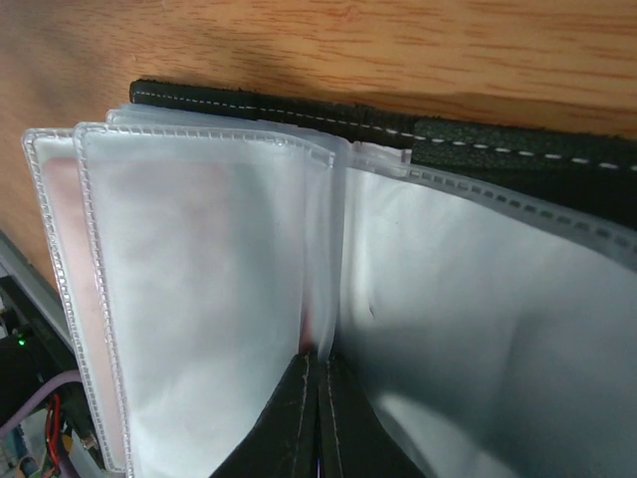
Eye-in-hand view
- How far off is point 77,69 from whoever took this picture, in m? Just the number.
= 0.148
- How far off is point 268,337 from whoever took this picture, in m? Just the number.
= 0.090
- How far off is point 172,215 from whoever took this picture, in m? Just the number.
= 0.083
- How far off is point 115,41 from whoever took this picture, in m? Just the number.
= 0.124
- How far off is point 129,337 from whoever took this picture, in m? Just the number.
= 0.097
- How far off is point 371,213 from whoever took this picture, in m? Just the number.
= 0.070
